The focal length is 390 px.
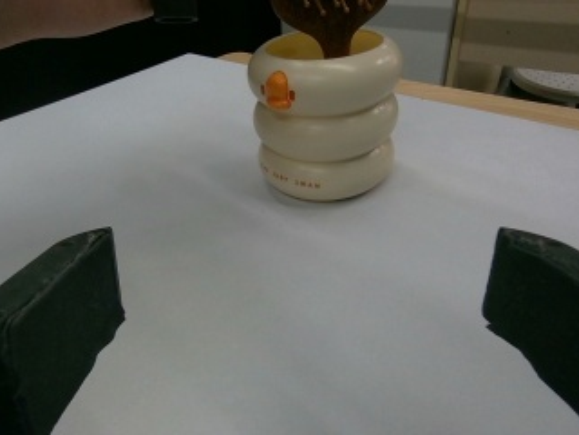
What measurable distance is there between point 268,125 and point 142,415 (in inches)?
7.33

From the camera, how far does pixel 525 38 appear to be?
1.243 metres

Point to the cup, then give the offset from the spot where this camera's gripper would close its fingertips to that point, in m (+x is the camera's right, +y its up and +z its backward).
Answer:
(326, 116), offset (0.021, 0.070, -0.137)

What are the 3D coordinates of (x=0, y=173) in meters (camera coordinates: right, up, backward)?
(-0.279, 0.043, -0.361)

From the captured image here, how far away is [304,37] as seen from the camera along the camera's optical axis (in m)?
0.290

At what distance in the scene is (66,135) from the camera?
0.419 m

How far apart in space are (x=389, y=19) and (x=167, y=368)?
1522 mm

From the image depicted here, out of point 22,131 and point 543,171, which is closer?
point 543,171

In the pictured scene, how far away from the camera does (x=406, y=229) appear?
0.855ft

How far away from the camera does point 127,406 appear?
0.175m

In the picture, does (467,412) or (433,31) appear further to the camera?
(433,31)

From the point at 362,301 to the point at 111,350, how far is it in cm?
13.5

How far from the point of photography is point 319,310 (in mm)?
212

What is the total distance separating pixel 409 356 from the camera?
0.618 ft

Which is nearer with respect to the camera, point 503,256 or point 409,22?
point 503,256

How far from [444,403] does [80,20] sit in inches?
10.46

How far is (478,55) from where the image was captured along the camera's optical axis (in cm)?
135.1

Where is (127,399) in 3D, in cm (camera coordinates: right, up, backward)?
(-7.5, -8.4, -17.7)
